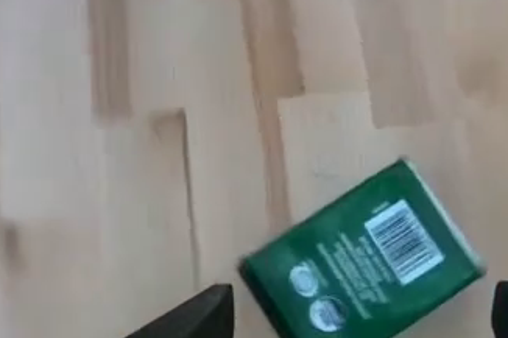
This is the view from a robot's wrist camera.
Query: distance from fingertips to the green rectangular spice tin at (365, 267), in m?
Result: 0.088 metres.
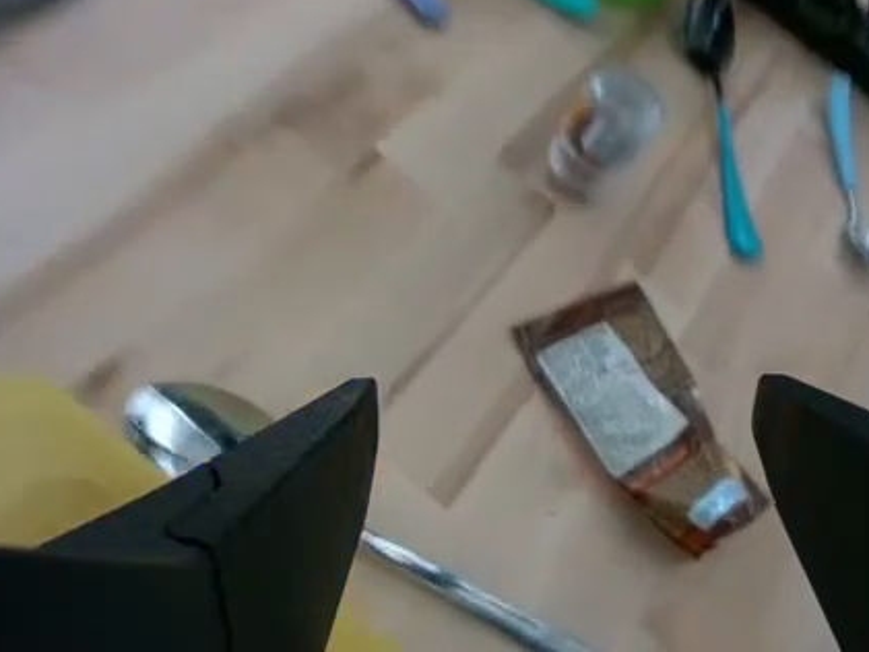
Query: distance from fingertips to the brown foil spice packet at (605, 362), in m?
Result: 0.203 metres.
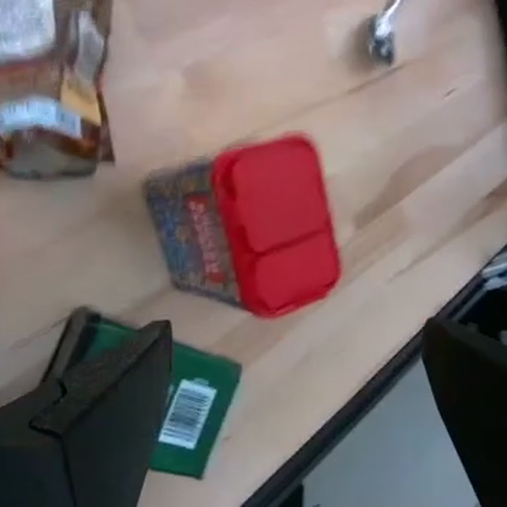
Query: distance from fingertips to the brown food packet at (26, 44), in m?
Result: 0.160 metres.
